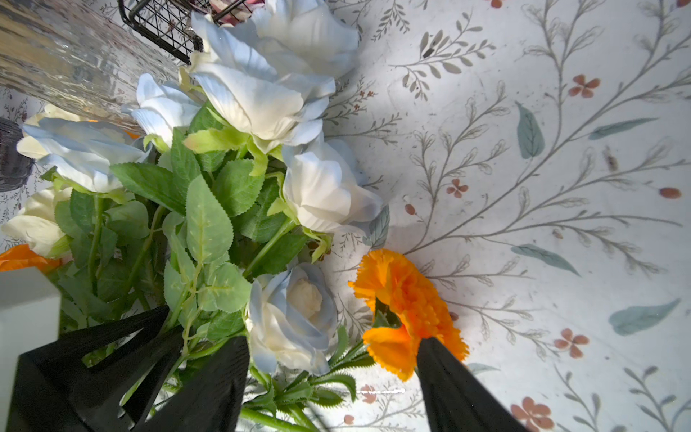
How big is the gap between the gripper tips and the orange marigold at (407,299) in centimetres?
5.4
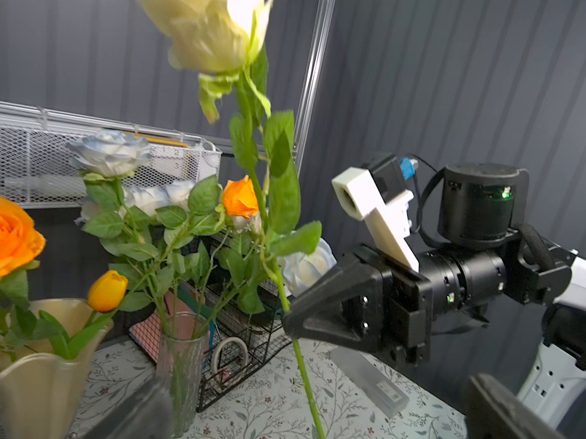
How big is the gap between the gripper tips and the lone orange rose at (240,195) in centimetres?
38.8
